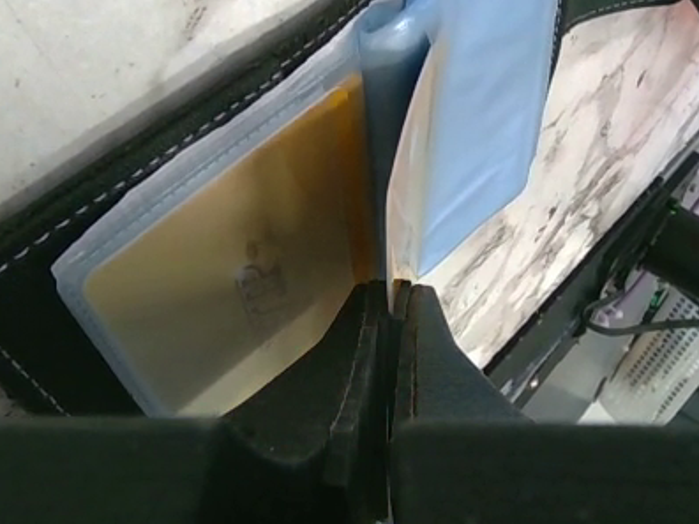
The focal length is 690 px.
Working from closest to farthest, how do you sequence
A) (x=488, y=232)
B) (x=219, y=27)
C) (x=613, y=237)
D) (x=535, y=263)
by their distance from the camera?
(x=219, y=27) → (x=488, y=232) → (x=535, y=263) → (x=613, y=237)

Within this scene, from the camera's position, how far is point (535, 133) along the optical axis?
198 millimetres

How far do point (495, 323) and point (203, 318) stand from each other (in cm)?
22.7

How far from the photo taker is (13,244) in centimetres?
9.4

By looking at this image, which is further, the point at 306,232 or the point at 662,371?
the point at 662,371

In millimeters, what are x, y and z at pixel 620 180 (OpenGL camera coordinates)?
(163, 49, -399)

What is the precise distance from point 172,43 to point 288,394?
0.05 m

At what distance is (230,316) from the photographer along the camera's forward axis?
5.38 inches

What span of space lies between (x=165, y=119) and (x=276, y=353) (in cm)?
6.6

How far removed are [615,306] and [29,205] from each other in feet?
2.06

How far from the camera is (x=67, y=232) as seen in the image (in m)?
0.10

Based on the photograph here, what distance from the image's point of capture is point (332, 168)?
0.14m

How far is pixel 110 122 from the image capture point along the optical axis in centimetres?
9.9

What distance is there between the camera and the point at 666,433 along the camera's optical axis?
0.106 ft

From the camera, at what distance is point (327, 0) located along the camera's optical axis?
0.389 feet

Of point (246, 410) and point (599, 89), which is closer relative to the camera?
point (246, 410)

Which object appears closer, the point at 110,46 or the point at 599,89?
the point at 110,46

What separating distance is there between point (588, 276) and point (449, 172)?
1.120 ft

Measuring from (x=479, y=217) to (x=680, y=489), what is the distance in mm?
173

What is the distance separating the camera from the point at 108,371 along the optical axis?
0.12 meters

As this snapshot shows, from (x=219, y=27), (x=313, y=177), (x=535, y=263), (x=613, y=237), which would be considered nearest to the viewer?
(x=219, y=27)

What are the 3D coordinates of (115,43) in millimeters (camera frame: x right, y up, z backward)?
(-31, 29, -93)

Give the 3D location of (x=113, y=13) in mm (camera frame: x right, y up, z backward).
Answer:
(-30, 32, -90)
